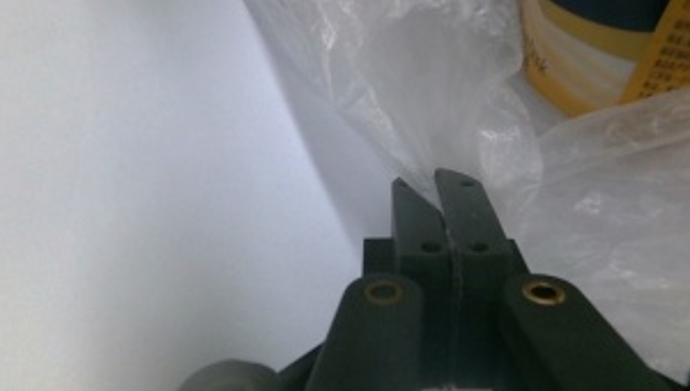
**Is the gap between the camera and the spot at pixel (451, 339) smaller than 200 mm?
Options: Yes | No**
Yes

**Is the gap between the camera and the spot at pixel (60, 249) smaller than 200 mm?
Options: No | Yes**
Yes

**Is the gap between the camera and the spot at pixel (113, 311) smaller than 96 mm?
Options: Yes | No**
No

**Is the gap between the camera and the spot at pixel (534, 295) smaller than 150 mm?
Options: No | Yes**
Yes

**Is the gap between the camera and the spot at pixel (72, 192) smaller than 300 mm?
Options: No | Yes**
Yes

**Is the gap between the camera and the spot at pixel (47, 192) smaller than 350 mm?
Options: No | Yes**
Yes

